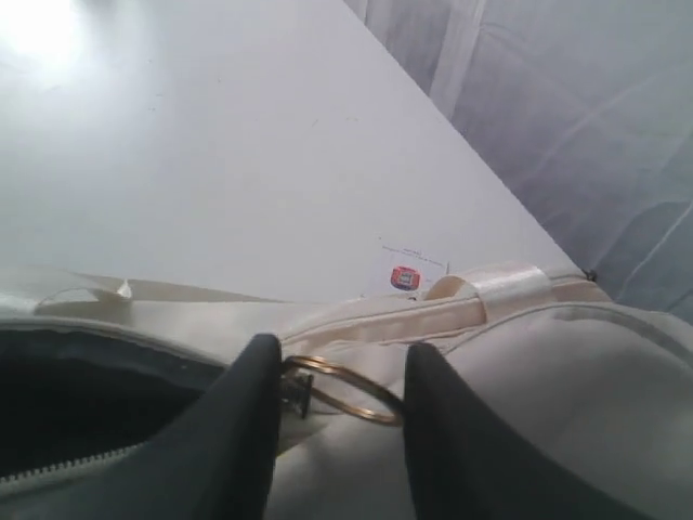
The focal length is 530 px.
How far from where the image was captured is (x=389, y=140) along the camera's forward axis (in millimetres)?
601

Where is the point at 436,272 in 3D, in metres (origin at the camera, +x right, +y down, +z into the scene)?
(0.085, 0.033, 0.493)

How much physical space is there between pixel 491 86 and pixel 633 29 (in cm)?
18.8

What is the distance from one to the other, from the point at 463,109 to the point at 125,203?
42.2 cm

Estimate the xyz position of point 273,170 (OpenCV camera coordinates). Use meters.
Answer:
(-0.074, -0.068, 0.546)

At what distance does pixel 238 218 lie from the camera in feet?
1.645

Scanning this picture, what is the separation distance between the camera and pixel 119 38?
64.7cm

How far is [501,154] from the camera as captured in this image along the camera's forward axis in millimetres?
648

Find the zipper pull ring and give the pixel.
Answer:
[344,390]

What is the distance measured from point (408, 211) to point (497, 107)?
195 millimetres

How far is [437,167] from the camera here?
58.4 centimetres

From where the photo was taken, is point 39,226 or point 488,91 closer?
point 39,226

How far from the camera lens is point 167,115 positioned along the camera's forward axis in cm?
57.6

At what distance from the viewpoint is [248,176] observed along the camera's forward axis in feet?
1.762

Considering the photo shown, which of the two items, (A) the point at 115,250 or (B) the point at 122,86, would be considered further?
(B) the point at 122,86

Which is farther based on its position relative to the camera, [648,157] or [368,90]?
[368,90]

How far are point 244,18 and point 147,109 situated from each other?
218 mm

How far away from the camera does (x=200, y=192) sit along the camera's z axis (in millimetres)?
515
